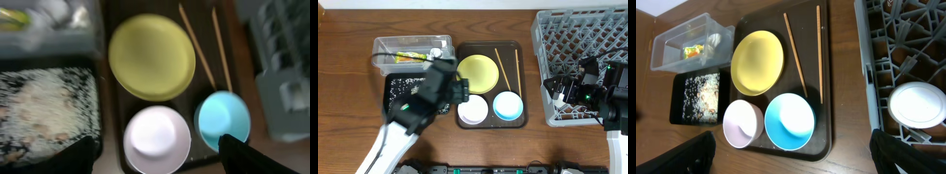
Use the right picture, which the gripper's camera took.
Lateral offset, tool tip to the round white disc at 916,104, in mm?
155 mm right, roughly.

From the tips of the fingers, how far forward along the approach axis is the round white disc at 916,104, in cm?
About 9 cm.

